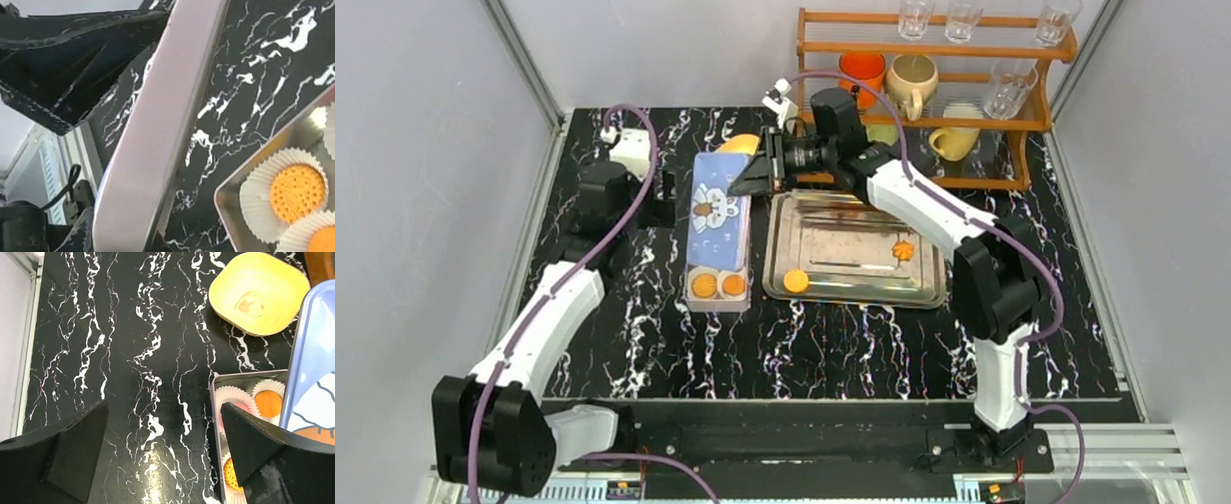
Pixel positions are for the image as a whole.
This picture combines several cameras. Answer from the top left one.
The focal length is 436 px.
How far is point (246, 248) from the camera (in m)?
0.347
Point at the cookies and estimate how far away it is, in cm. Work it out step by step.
Location: (298, 191)
Edges: (271, 205), (322, 178)
Size in the image = sqrt((322 - 271)**2 + (205 - 178)**2) = 58 px
Real size ~ 4.8 cm
Depth = focal length * real size / size in the image = 436 * 4.8 / 58 = 36.1 cm
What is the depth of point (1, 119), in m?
0.803
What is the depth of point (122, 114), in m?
0.596
